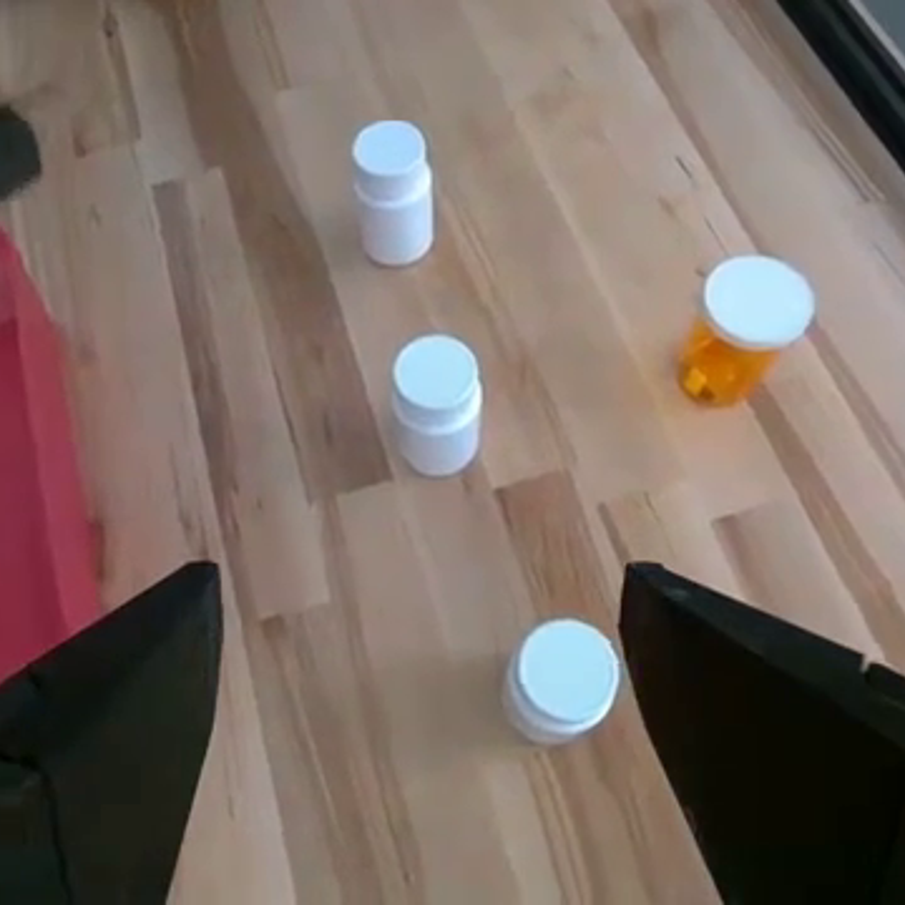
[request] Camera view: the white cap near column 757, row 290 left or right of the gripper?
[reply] Right
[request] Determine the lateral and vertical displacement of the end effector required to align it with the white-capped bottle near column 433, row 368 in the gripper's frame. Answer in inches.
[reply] Right: 0.8 in / down: 1.3 in
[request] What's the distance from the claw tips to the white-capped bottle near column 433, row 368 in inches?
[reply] ~9.5 in
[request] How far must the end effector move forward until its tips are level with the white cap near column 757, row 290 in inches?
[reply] ~10.1 in
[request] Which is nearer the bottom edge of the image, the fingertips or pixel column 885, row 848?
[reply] Pixel column 885, row 848
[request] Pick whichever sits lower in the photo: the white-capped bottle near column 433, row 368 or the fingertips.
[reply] The fingertips
